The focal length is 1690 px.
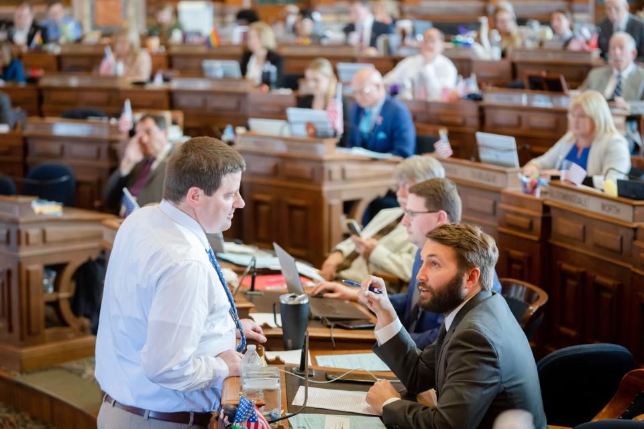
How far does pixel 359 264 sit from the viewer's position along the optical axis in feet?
25.6

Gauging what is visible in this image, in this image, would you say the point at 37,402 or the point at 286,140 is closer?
the point at 37,402

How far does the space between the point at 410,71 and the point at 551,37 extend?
9.31 feet

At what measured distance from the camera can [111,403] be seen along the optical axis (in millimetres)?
4254

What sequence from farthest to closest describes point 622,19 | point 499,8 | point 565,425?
point 499,8, point 622,19, point 565,425

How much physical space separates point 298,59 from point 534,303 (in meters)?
13.8

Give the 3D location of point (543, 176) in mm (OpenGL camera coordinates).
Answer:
(1138, 195, -8656)

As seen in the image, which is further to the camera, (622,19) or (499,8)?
(499,8)

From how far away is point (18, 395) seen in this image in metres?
8.79

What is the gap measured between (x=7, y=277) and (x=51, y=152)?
5.06 meters

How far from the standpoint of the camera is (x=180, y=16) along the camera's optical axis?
24625 millimetres

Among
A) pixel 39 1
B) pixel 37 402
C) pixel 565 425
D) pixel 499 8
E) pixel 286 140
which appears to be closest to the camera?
pixel 565 425

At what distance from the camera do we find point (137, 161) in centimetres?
1074

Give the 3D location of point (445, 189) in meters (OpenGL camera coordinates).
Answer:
(0.42, 0.09, -5.75)

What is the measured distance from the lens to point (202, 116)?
16594mm

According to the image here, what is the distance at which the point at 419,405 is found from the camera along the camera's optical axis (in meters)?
3.98

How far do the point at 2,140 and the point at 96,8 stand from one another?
15433 mm

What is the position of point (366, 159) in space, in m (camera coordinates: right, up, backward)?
(0.29, 0.37, -11.15)

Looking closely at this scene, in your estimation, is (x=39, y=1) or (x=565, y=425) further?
(x=39, y=1)

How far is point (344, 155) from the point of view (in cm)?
1100

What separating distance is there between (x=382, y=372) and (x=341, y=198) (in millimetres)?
6116

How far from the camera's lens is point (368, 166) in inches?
441

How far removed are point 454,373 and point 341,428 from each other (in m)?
0.36
